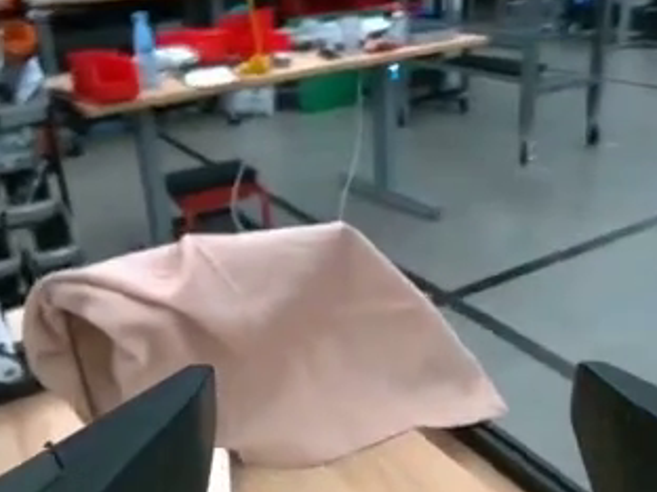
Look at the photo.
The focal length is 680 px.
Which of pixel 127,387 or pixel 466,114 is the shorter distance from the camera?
pixel 127,387
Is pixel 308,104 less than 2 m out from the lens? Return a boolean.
false
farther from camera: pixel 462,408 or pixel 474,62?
pixel 474,62
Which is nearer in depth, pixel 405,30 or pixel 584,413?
pixel 584,413
